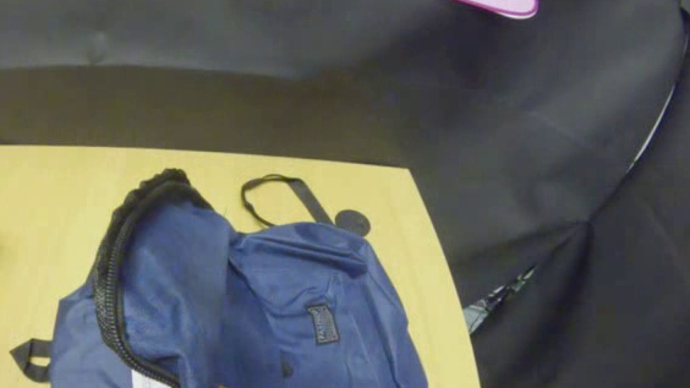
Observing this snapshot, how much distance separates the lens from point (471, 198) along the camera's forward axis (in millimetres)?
713

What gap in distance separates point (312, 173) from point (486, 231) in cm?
38.9

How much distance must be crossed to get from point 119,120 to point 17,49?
207 millimetres

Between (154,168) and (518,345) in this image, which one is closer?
(154,168)

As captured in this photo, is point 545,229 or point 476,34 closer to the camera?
point 476,34

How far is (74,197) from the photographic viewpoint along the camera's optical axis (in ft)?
1.50

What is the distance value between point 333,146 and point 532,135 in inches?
13.49

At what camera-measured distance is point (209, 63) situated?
467mm

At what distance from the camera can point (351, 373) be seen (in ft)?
1.20

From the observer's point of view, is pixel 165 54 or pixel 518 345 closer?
pixel 165 54

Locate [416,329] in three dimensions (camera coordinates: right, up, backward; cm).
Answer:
(10.1, -18.8, -47.4)

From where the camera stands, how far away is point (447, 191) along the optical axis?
70.7cm

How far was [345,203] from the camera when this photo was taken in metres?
0.60

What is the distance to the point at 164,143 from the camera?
1.866 feet

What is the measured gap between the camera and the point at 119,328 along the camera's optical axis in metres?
0.12

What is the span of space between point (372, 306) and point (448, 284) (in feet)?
0.55

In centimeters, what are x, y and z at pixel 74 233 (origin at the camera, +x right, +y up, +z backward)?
(-34.4, -5.4, -41.8)
